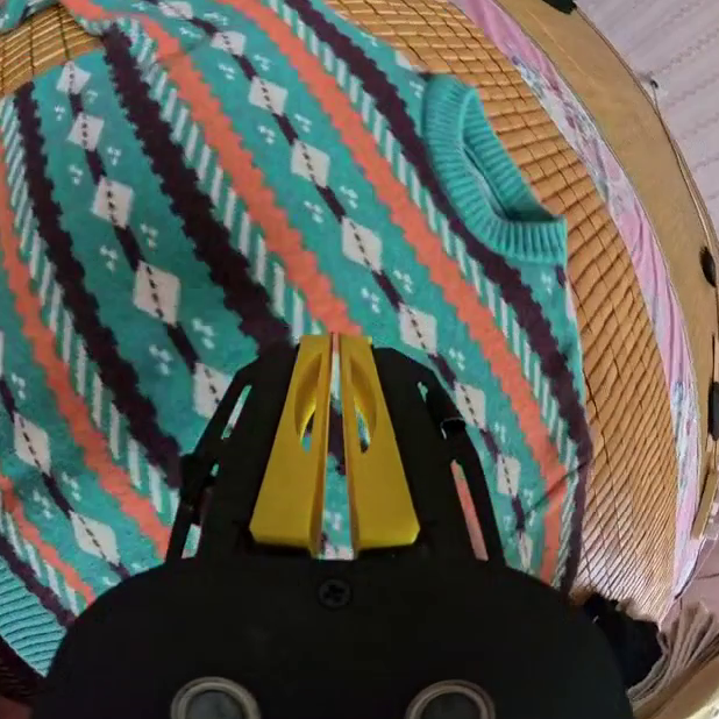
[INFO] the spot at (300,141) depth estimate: 22.9 cm.
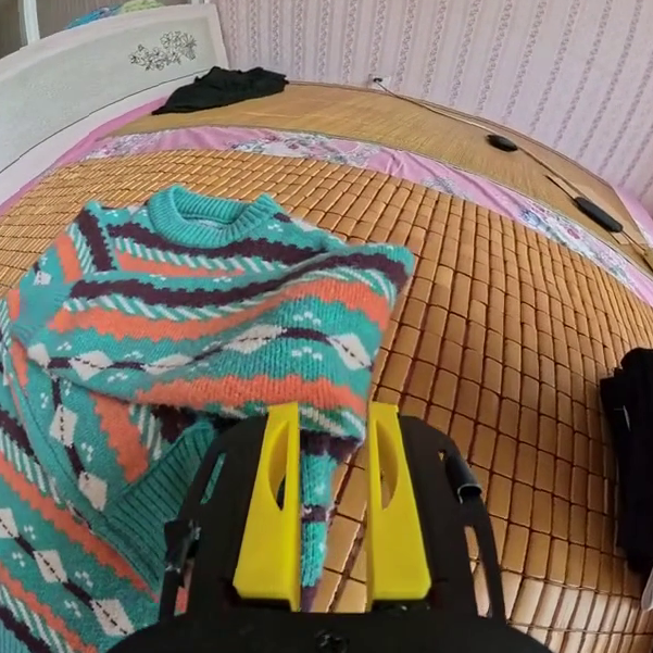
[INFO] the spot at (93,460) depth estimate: 20.2 cm.
